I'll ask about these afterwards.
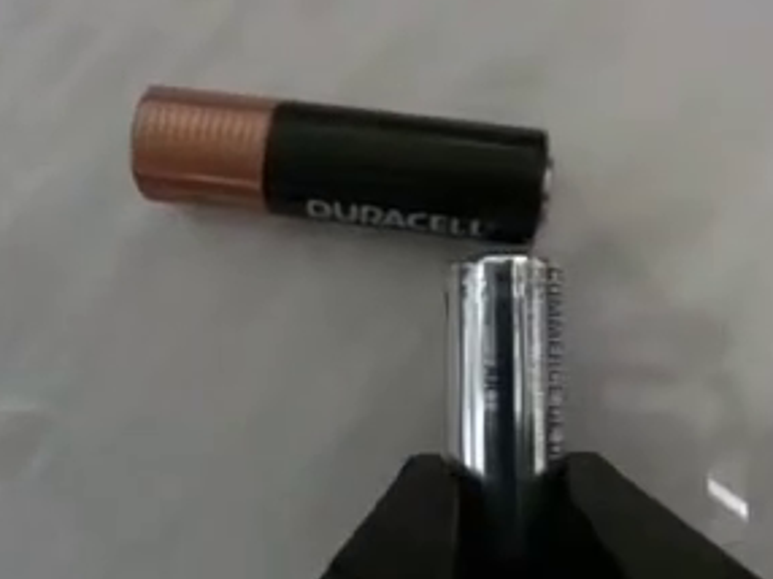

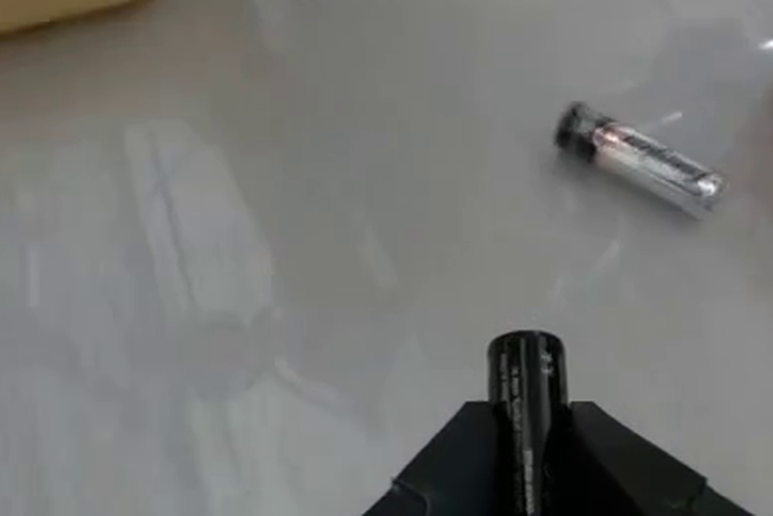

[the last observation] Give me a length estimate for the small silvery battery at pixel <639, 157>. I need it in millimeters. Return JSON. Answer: {"estimate_mm": 52}
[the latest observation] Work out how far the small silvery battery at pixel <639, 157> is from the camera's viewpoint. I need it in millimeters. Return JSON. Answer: {"estimate_mm": 192}
